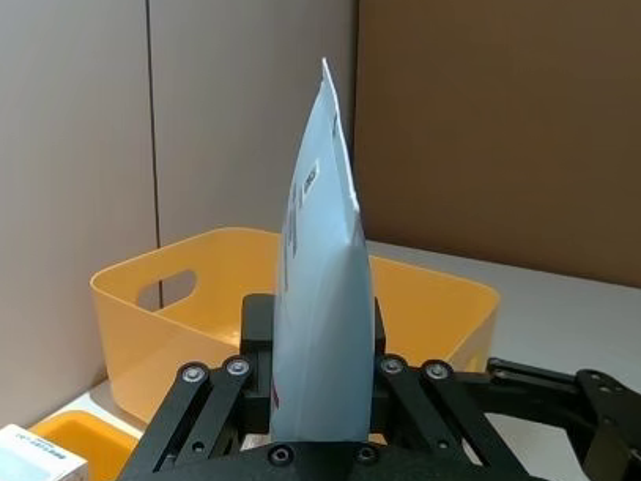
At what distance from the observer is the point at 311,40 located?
818 mm

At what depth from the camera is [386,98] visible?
3.001 feet

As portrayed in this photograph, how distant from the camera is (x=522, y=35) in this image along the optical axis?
796mm

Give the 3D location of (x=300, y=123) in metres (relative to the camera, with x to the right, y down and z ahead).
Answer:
(-0.028, -0.159, 0.835)

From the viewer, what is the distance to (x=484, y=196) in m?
0.88

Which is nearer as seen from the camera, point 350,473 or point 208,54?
point 350,473

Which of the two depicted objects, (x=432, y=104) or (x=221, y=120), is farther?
(x=432, y=104)

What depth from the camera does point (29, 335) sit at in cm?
49.3

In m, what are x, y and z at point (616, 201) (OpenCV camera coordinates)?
(0.375, -0.051, 0.801)

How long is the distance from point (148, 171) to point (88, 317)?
14.7 cm

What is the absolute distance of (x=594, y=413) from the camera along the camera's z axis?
0.25 meters

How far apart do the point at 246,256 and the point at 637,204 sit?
0.50 meters

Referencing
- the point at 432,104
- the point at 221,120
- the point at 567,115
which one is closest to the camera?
the point at 221,120

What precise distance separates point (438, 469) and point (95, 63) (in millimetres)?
463

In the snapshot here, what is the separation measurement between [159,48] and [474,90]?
458 millimetres

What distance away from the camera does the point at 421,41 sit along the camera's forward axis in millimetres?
864

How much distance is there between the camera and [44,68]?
1.497 ft

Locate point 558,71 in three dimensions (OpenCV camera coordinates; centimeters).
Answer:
(30.1, -21.5, 78.8)

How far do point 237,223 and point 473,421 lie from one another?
23.88 inches

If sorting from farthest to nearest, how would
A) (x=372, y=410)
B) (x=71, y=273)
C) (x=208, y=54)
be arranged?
(x=208, y=54) > (x=71, y=273) > (x=372, y=410)

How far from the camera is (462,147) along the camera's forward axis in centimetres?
87.9

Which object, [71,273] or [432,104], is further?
[432,104]

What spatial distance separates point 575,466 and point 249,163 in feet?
1.50
